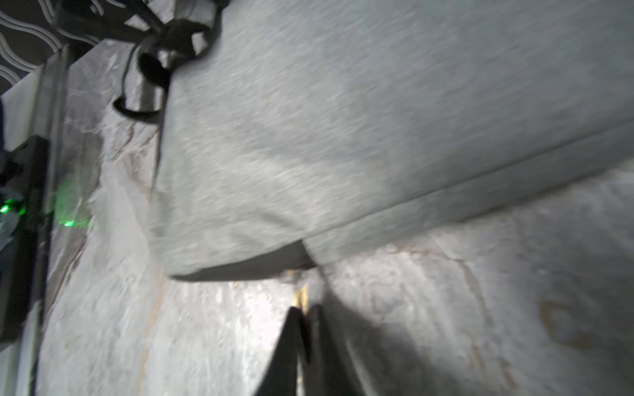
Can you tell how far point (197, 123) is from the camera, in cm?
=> It's 14.2 cm away.
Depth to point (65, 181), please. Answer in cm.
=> Its depth is about 20.6 cm.
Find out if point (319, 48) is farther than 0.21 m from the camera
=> no
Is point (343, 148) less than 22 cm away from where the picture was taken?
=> yes
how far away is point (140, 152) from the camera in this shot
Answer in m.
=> I'd say 0.183 m.
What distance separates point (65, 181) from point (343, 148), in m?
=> About 0.267 m apart.
